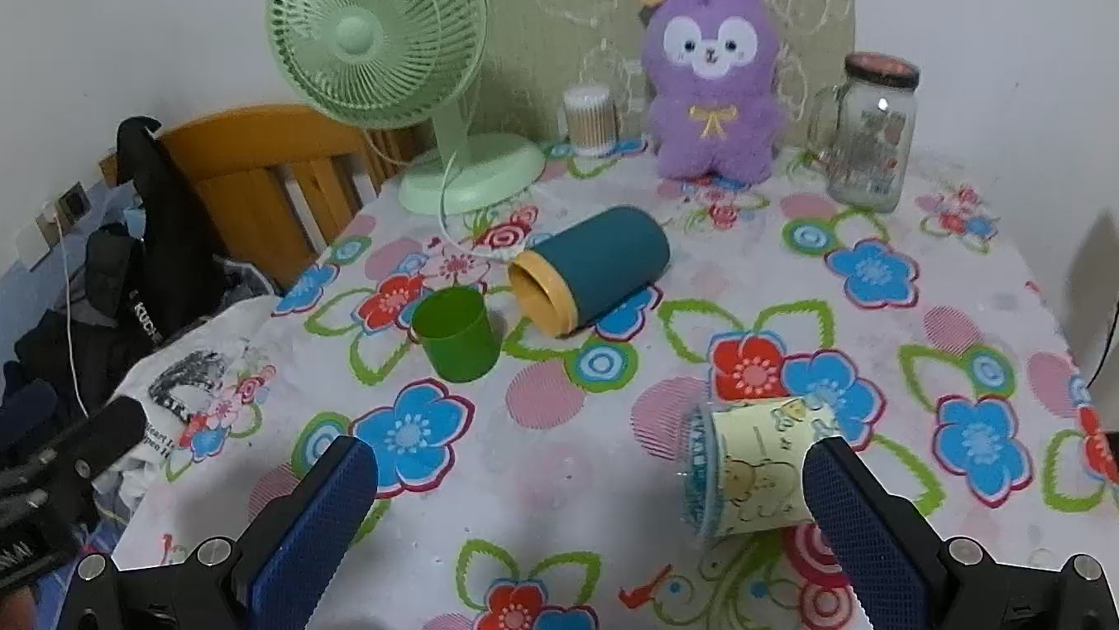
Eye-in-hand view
Q1. Which is the narrower of the two in the real world, the purple plush toy or the green cup?
A1. green cup

Q2. If the yellow cartoon label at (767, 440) is the reference, is the purple plush toy farther from the camera or closer?
A2. farther

Q3. Left or right: which way does the green desk fan travel to reach the yellow cartoon label in this shot?
A3. right

